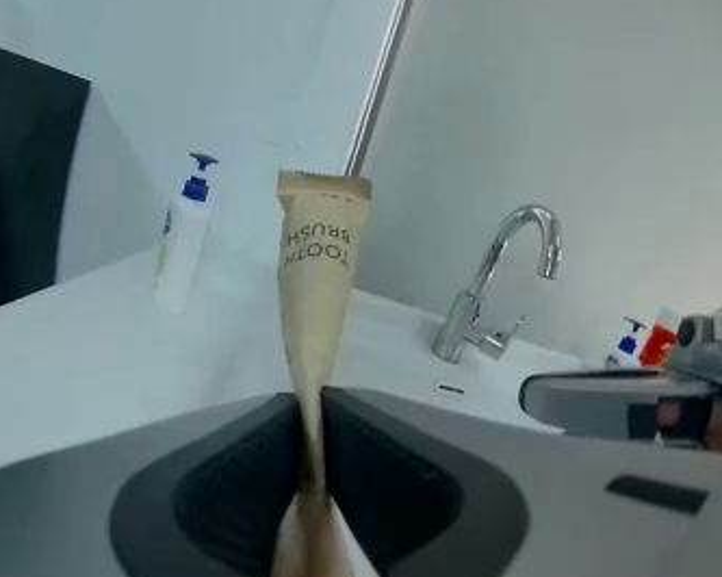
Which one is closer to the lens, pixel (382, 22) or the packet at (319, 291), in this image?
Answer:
The packet at (319, 291), by the look of it.
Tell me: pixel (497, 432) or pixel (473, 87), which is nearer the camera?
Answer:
Pixel (497, 432) sits closer.
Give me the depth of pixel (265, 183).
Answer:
That's 0.498 m.
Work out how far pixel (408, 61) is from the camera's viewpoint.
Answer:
That's 0.588 m.
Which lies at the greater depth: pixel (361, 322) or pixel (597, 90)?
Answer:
Pixel (597, 90) is more distant.
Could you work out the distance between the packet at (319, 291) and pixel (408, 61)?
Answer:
Best guess: 0.681 m.
